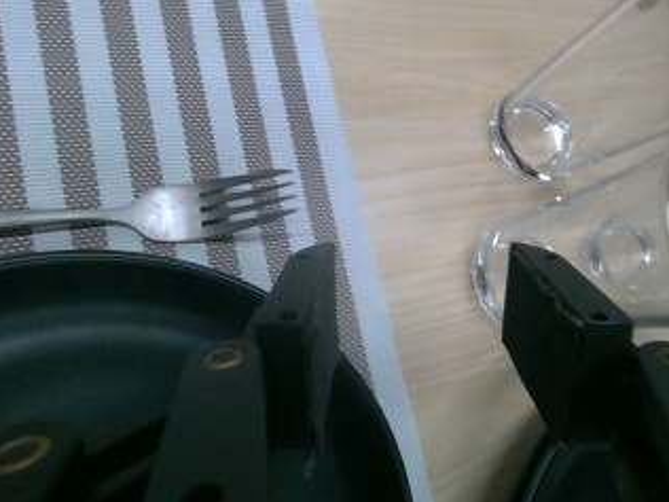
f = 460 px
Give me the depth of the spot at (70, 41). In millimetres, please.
191
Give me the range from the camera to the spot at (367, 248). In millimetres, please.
213
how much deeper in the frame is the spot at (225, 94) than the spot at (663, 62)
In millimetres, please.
49
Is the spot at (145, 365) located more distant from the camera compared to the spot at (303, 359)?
Yes
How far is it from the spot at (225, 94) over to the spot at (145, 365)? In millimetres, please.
117
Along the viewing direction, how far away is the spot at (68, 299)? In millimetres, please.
155
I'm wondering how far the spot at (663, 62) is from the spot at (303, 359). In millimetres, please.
174
